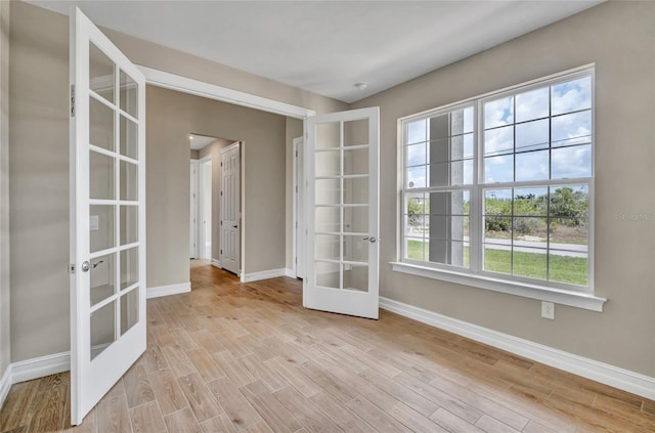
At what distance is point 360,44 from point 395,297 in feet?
8.68

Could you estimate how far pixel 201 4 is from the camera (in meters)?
2.13

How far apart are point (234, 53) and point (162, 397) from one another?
2822 mm

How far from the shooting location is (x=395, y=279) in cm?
349

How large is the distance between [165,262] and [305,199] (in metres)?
2.19

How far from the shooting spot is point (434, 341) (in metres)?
2.72

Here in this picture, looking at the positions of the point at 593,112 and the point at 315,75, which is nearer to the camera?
the point at 593,112

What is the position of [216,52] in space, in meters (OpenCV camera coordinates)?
(-1.03, -1.52, 2.79)

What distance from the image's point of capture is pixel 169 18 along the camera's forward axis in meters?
2.29

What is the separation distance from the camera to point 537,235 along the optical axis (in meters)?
2.48

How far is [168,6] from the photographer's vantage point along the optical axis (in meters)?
2.15

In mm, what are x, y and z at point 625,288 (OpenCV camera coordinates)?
(1996, 479, 2004)

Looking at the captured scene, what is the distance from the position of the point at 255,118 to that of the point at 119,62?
296cm

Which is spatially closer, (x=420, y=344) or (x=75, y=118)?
(x=75, y=118)

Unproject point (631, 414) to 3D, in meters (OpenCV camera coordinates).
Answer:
(1.80, 1.17, 1.77)

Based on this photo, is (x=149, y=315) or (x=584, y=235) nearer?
(x=584, y=235)

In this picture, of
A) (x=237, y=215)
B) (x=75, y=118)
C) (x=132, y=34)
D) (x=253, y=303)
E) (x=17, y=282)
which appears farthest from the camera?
(x=237, y=215)

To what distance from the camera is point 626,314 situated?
6.55ft

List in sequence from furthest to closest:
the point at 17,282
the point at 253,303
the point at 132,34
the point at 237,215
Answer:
the point at 237,215
the point at 253,303
the point at 132,34
the point at 17,282

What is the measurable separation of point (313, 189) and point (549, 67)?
2398 mm

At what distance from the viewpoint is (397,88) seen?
350cm

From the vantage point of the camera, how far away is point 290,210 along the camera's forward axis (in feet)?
17.1

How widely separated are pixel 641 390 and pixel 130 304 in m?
3.52
